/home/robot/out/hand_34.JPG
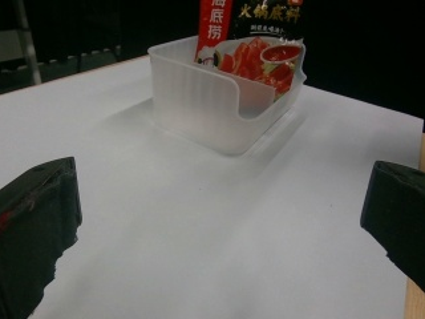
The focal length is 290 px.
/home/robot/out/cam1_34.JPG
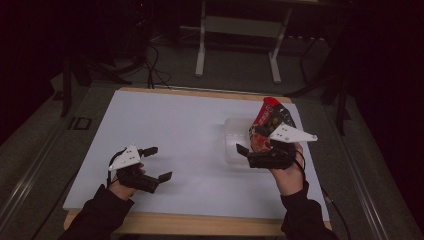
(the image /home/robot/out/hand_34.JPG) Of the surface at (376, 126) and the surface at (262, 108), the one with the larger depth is the surface at (376, 126).
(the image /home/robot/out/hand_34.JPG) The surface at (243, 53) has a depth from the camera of three hundred ninety-three millimetres.
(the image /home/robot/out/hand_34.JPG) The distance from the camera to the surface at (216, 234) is two hundred forty-one millimetres.
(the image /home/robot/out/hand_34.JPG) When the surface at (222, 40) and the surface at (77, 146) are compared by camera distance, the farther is the surface at (222, 40).
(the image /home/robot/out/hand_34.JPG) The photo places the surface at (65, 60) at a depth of two thousand three hundred thirty-four millimetres.
